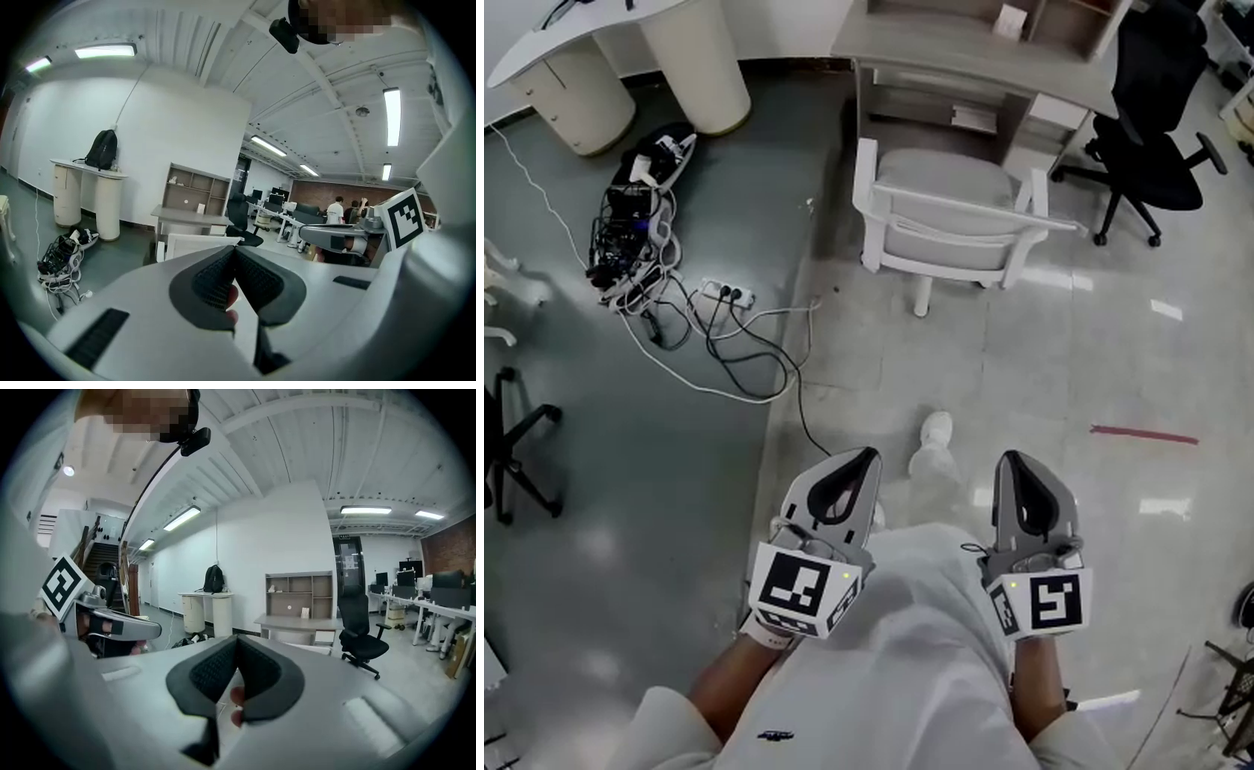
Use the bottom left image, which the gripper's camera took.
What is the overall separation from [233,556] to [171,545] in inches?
97.64

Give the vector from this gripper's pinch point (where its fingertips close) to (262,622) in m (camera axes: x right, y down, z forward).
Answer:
(0.299, 0.460, 1.183)

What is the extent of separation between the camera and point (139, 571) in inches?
196.41

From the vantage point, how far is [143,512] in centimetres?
161.7

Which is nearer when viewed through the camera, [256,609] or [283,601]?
[283,601]

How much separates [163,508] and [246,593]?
2584 mm

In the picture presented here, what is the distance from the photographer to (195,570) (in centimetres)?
250.7

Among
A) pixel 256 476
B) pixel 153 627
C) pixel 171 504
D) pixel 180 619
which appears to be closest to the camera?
pixel 153 627

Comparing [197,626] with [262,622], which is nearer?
[262,622]

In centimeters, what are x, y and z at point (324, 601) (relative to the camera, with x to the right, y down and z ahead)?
(115.5, 28.9, 126.7)

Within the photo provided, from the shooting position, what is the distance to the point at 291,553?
150.1 centimetres

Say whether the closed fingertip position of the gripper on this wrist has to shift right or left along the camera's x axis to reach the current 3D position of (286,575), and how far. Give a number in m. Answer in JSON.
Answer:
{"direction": "right", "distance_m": 0.681}

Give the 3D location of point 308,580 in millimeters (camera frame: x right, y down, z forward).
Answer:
(962, 12, 1373)

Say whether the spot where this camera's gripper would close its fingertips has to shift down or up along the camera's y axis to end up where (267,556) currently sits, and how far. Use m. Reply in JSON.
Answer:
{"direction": "up", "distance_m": 0.418}

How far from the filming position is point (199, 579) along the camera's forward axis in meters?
2.425

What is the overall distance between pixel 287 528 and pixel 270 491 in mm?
811

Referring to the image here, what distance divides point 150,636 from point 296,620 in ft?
4.910

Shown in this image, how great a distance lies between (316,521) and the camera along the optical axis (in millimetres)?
1303

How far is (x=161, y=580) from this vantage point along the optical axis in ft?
11.279

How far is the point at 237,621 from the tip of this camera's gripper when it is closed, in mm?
1951

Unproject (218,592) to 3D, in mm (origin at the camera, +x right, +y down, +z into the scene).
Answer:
(-342, 223, 1929)

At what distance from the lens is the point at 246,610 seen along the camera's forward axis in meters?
1.849

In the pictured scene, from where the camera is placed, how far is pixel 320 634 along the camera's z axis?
950 mm

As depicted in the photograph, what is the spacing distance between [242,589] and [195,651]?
1.838 m

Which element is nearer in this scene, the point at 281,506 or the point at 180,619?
the point at 281,506

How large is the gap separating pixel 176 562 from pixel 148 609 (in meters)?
2.321

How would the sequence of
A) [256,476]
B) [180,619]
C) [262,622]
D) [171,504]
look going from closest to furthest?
[262,622] < [256,476] < [171,504] < [180,619]
